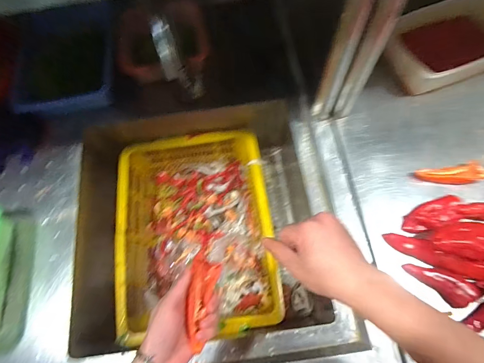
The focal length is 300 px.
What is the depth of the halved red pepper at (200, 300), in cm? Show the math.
Edges: (213, 263), (193, 354)
True size ≈ 12.4 cm
Apparent size = √((213 - 193)² + (354 - 263)²) = 93 px
Distance = focal length · true size / apparent size = 300 · 12.4 / 93 = 40.0 cm
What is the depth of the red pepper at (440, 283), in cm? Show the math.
Edges: (402, 265), (483, 296)
True size ≈ 15.4 cm
Apparent size = √((483 - 402)² + (296 - 265)²) = 87 px
Distance = focal length · true size / apparent size = 300 · 15.4 / 87 = 53.1 cm
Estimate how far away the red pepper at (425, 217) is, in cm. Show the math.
Edges: (401, 225), (461, 203)
True size ≈ 12.3 cm
Apparent size = √((461 - 401)² + (225 - 203)²) = 64 px
Distance = focal length · true size / apparent size = 300 · 12.3 / 64 = 57.7 cm
